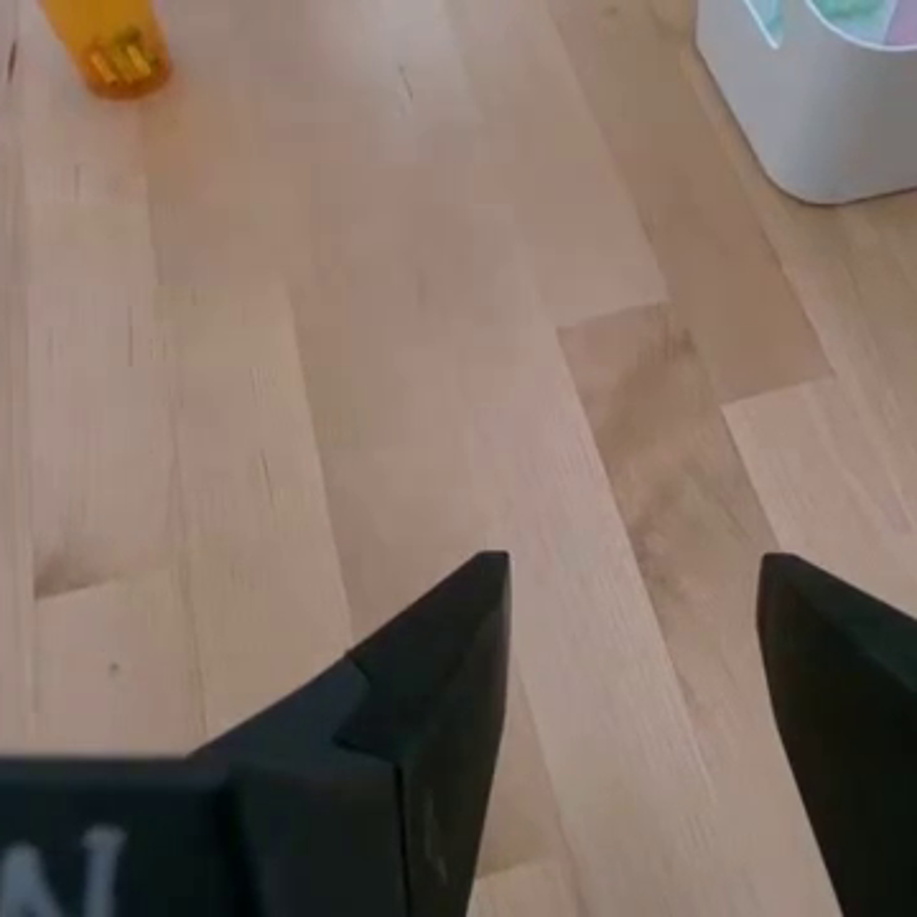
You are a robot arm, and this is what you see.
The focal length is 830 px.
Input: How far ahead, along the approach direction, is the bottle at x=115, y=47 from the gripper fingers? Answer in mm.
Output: 285mm
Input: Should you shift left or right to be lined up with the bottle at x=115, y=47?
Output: left
